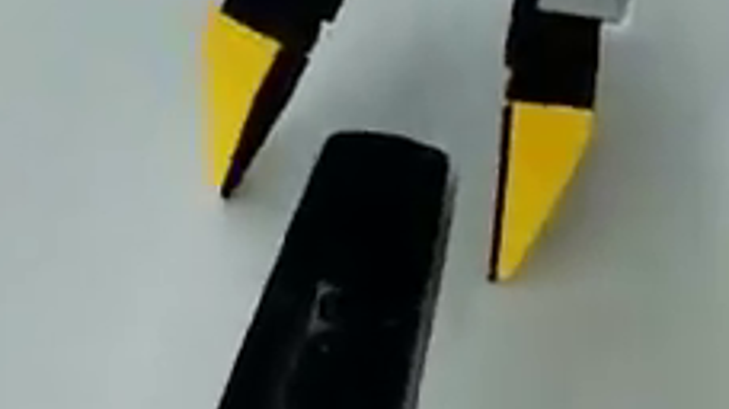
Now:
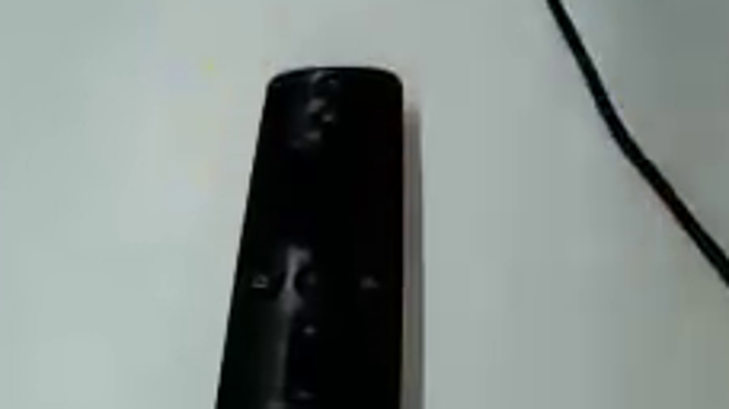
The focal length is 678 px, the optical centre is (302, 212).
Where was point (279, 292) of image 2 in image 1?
moved
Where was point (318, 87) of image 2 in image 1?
moved
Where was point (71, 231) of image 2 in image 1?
out of view
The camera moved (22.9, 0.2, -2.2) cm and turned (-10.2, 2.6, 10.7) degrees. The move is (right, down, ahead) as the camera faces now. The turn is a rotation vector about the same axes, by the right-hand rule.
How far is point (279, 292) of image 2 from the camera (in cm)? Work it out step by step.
In image 1: it moved, so can't triangulate
Estimated depth ~ 14.5 cm
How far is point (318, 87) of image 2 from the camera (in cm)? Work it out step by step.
In image 1: it moved, so can't triangulate
Estimated depth ~ 17.5 cm
